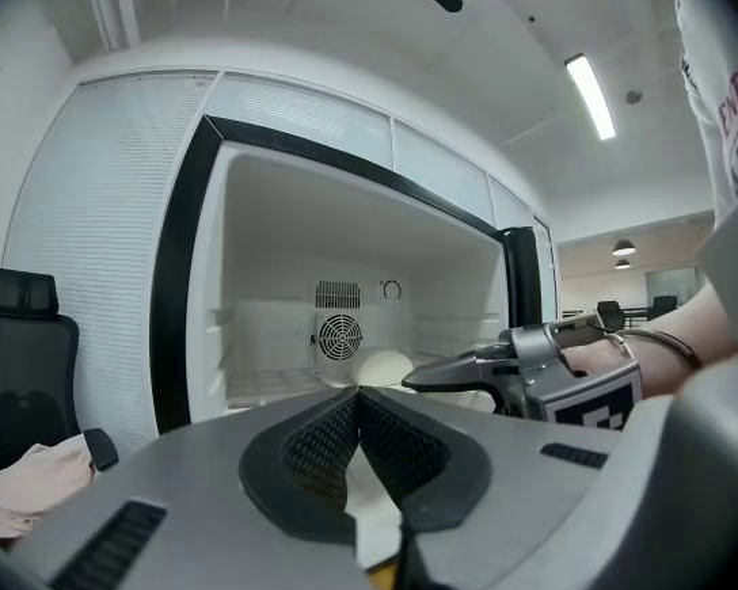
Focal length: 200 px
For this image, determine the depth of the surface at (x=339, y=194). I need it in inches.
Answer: 6.0
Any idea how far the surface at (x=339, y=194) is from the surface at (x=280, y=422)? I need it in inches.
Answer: 6.2
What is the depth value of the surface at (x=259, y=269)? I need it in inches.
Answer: 11.1
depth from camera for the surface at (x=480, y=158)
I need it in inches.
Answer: 63.6
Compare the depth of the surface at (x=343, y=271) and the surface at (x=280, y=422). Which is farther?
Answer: surface at (x=343, y=271)
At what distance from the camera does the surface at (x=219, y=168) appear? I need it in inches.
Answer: 3.6
